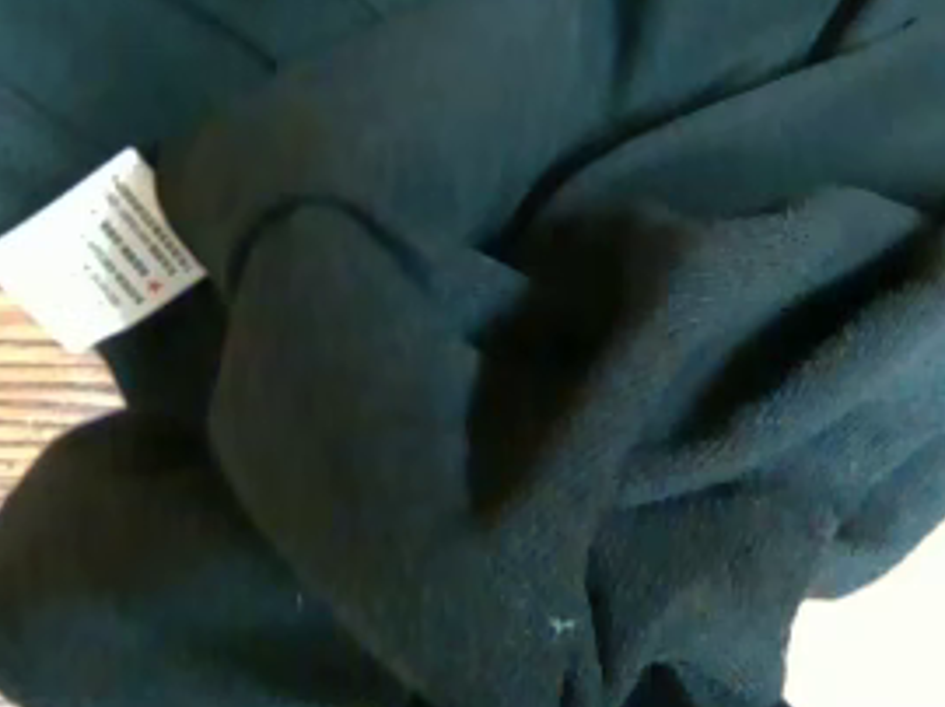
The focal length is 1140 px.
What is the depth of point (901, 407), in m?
0.21
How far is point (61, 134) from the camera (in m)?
0.19
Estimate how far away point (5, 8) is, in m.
0.18
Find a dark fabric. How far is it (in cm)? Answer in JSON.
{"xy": [810, 50], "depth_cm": 22.7}
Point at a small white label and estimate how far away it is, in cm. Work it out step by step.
Location: (92, 264)
Opposite edges: (57, 204), (136, 320)
Size in the image = √((136 − 57)² + (320 − 204)²) = 140 px
True size ≈ 2.4 cm
Depth = focal length × true size / size in the image = 1140 × 2.4 / 140 = 19.5 cm
